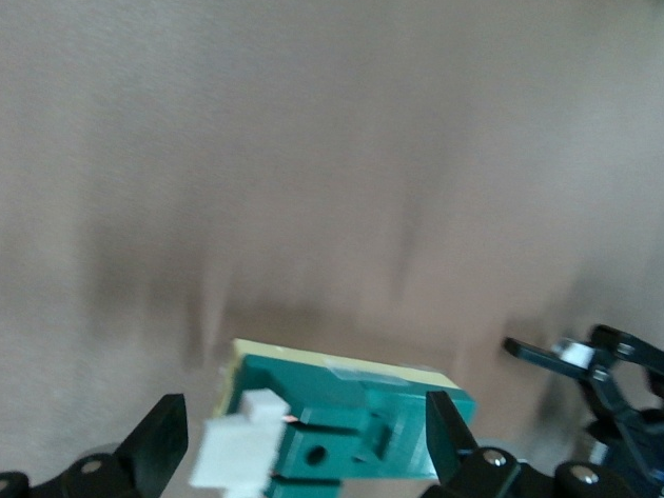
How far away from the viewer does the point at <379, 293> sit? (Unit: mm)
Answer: Close to 202 millimetres.
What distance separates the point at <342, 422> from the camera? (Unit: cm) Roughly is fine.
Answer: It's roughly 15 centimetres from the lens.
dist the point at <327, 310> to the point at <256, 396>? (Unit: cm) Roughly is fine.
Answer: It's about 6 centimetres.
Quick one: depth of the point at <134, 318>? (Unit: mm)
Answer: Looks like 161 millimetres.
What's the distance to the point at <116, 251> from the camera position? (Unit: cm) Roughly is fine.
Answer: I'd say 15 centimetres.
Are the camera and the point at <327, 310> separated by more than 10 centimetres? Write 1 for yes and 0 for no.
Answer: 1
